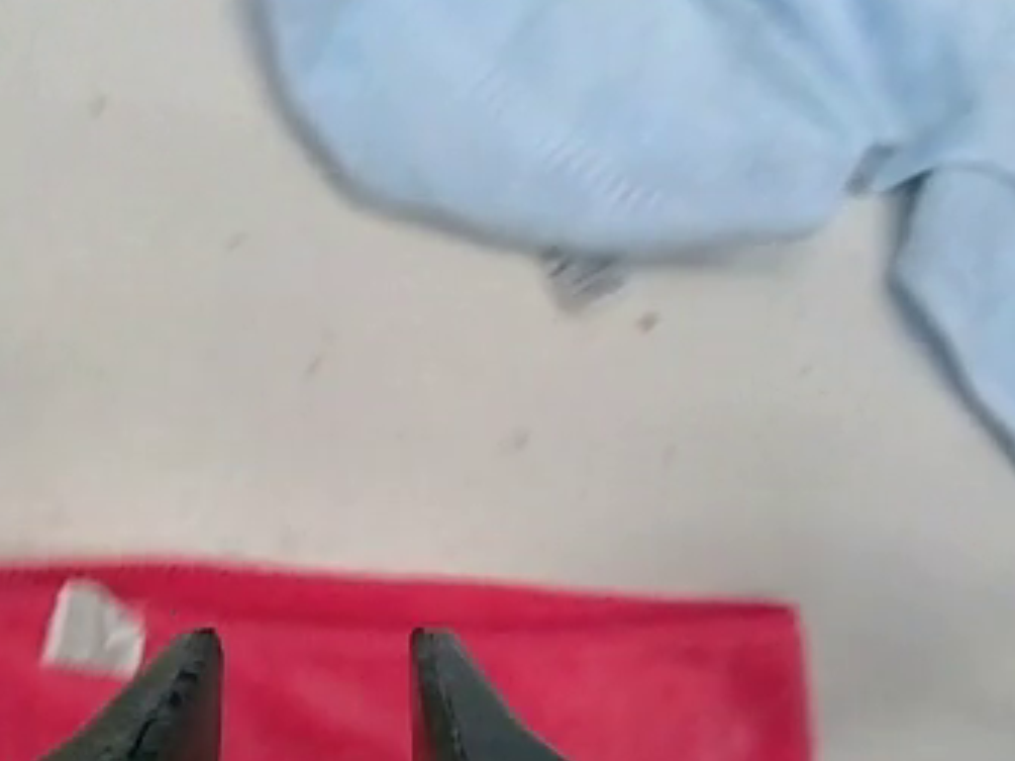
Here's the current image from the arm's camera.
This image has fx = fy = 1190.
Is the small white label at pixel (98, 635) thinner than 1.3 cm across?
no
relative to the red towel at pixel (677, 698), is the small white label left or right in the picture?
left
